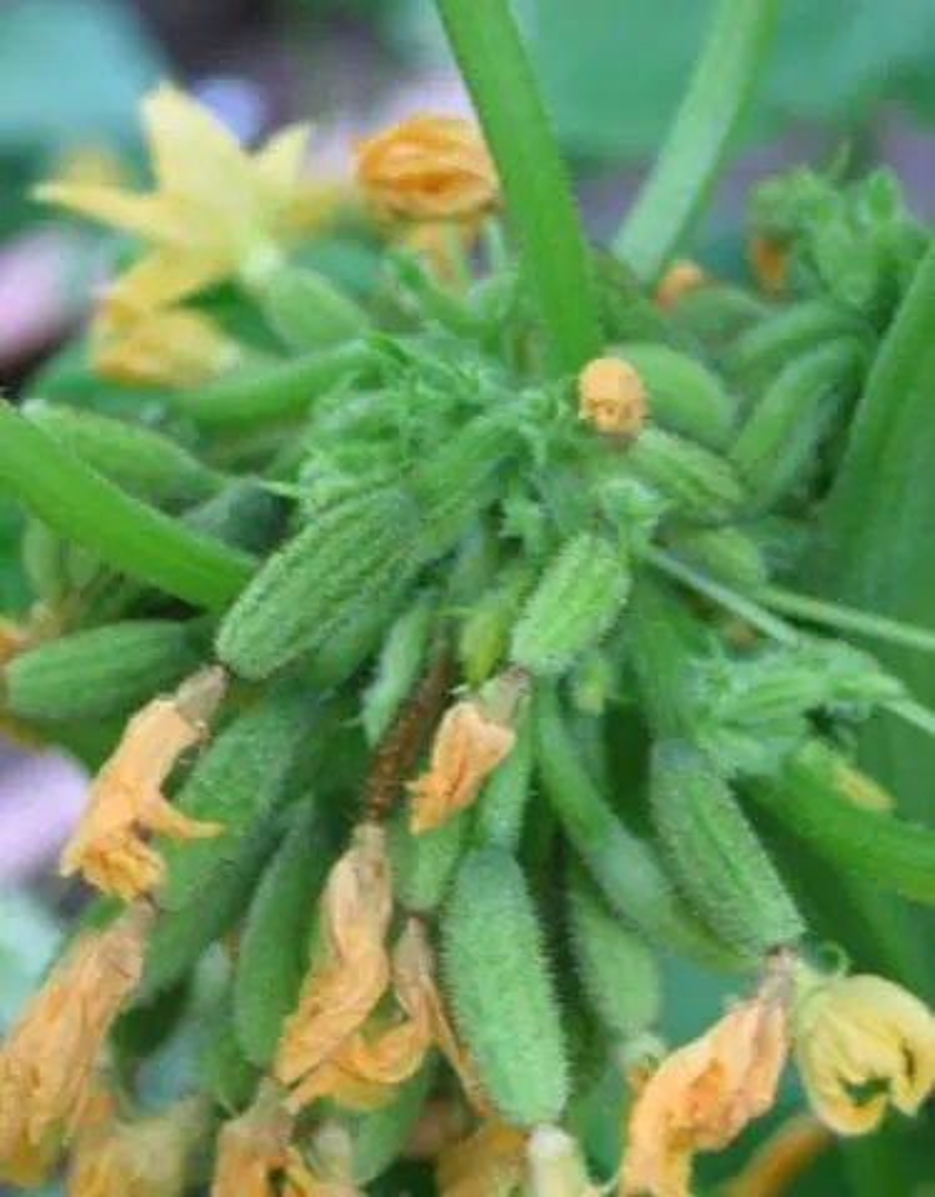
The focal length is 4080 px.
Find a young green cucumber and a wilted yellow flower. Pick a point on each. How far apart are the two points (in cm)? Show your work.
Young green cucumber: pixel (614, 844), depth ~ 60.5 cm
Wilted yellow flower: pixel (340, 966), depth ~ 58.9 cm
Offset in the image plane ~ 4.3 cm
Depth offset = 60.5 - 58.9 = 1.6 cm
Total distance = sqrt(offset in the image plane**2 + depth offset**2) = sqrt(4.3**2 + 1.6**2) = 4.6 cm
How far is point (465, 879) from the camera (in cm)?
60.1
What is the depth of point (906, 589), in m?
0.656
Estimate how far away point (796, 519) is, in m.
0.657
